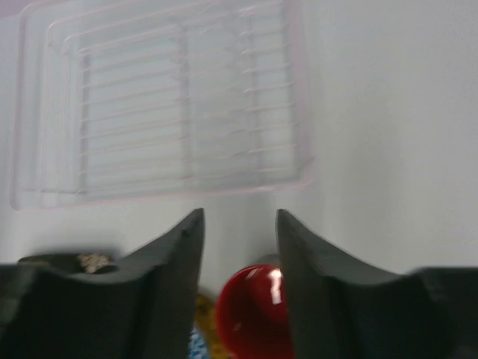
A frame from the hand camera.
Tell me the sideways offset of the red-inside cup relative to the end effector.
0.4 inches to the right
how far ahead of the gripper tips is the red-inside cup along its axis
0.9 inches
